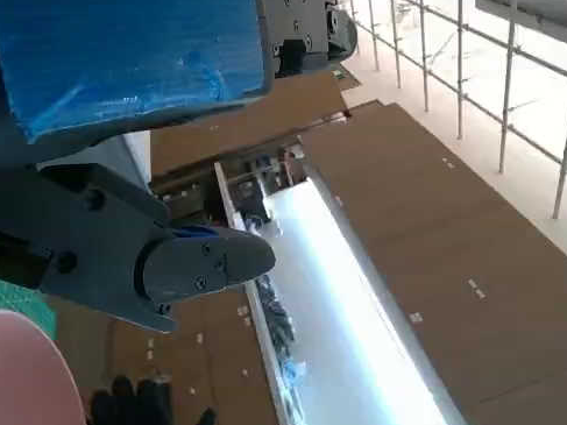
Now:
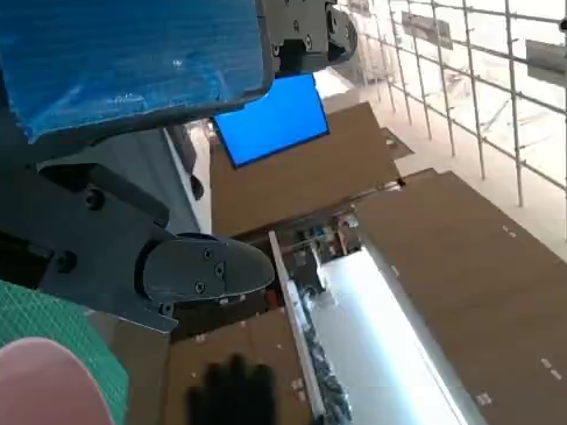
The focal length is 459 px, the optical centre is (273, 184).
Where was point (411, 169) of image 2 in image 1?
[357, 100]
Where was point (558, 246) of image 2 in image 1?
[491, 176]
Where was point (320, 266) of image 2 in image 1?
[266, 197]
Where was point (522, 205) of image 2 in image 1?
[461, 137]
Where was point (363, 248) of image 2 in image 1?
[309, 179]
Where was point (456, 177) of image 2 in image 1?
[401, 109]
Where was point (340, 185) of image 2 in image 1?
[287, 116]
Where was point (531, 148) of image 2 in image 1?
[473, 81]
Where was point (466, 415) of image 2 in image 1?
[399, 332]
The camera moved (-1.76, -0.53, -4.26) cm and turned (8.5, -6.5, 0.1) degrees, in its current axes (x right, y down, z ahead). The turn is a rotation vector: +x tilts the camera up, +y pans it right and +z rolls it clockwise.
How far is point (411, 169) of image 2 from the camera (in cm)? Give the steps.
Same point in image 1: (357, 100)
Lens distortion: small
Without the rotation = (357, 100) rotated by (-8.5, 6.5, -0.1) degrees = (410, 168)
Disparity in x = 410 − 411 = -1 px, too small to triangulate
Depth by eye ≈ 457.7 cm
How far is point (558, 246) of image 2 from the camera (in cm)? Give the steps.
Same point in image 1: (491, 176)
Lens distortion: small
Without the rotation = (491, 176) rotated by (-8.5, 6.5, -0.1) degrees = (561, 246)
Disparity in x = 561 − 558 = 3 px, too small to triangulate
Depth by eye ≈ 328.3 cm
